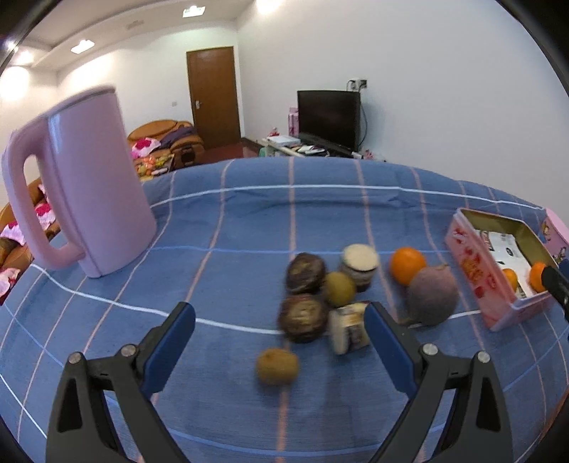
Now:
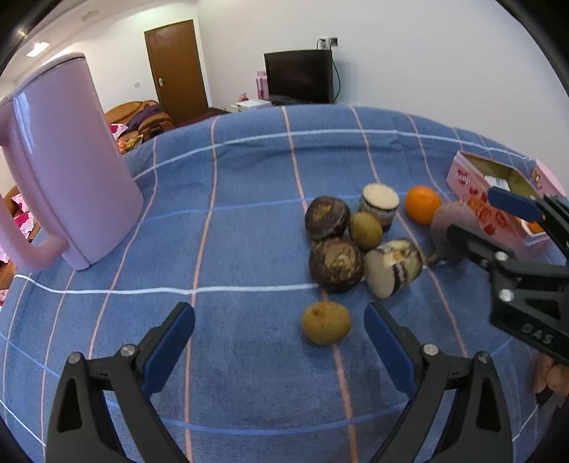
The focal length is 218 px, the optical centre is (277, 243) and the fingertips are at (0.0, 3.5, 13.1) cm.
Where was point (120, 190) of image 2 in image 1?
[136, 215]
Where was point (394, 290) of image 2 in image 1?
[349, 349]
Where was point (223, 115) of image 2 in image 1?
[238, 158]
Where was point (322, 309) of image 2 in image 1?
[273, 354]
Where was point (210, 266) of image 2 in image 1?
[197, 299]
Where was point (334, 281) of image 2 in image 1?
[293, 333]
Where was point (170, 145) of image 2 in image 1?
[186, 182]
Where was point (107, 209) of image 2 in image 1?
[123, 232]
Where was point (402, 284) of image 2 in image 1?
[357, 345]
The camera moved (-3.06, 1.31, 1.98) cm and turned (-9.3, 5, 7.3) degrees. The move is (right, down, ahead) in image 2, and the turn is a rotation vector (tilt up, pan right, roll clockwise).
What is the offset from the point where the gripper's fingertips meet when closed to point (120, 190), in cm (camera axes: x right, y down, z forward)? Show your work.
In image 1: (136, 215)
Lens distortion: too large to triangulate
Depth by eye ≈ 18.7 cm
Right of the camera ≈ -17.2 cm
Down from the camera ≈ -5.8 cm
From the fingertips = (right, down, depth) - fingertips = (-17.2, -5.8, 18.7) - (0.0, 3.5, 13.1) = (-17.2, -9.3, 5.6) cm
Between the fingers? no
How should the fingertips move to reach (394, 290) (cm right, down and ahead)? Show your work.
In image 1: (349, 349)
Lens distortion: too large to triangulate
Depth by eye ≈ 11.8 cm
Right of the camera ≈ 7.2 cm
Down from the camera ≈ 2.9 cm
From the fingertips = (right, down, depth) - fingertips = (7.2, 2.9, 11.8) - (0.0, 3.5, 13.1) = (7.2, -0.6, -1.3) cm
Between the fingers? no
